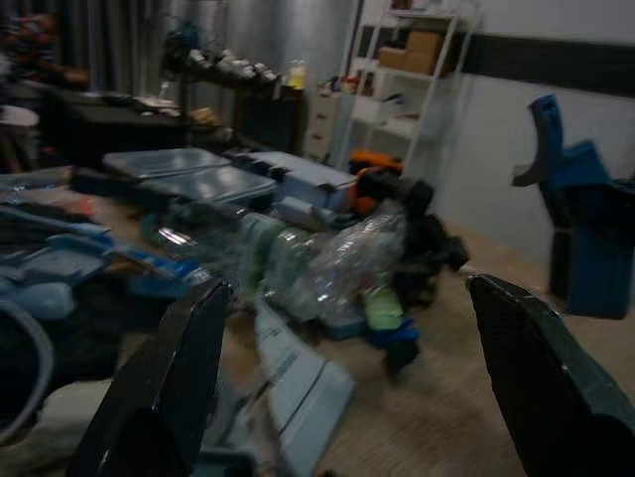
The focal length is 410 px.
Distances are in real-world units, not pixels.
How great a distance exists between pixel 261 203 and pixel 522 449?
0.457 metres

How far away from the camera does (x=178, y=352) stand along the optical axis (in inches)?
2.88

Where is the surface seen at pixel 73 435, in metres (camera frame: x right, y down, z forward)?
(-0.120, 0.096, 0.193)

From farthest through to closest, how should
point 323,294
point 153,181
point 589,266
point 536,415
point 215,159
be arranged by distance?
point 215,159 > point 153,181 > point 323,294 > point 589,266 > point 536,415

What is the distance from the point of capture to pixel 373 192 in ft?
1.727

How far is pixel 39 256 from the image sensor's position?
0.926ft

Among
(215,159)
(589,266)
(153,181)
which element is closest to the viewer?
(589,266)

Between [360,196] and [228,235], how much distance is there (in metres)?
0.243

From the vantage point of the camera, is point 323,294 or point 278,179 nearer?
point 323,294

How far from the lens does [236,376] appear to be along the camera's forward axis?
0.269 meters

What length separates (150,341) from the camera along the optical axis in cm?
7.6

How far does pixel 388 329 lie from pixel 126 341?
0.198 metres

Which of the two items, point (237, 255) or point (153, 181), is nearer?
point (237, 255)

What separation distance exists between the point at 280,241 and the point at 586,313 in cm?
19.9

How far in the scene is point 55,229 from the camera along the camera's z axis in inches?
12.42

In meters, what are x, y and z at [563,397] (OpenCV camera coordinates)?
(0.041, 0.028, 0.069)

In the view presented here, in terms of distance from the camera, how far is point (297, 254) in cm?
30.1

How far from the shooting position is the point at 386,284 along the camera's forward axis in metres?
0.359

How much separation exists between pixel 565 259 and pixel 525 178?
2.03 inches

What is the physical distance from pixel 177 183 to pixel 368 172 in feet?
0.789

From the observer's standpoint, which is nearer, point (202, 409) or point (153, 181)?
point (202, 409)

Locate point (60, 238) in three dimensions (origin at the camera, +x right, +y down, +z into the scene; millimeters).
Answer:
(-197, 2, 300)

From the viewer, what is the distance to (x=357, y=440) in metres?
0.240
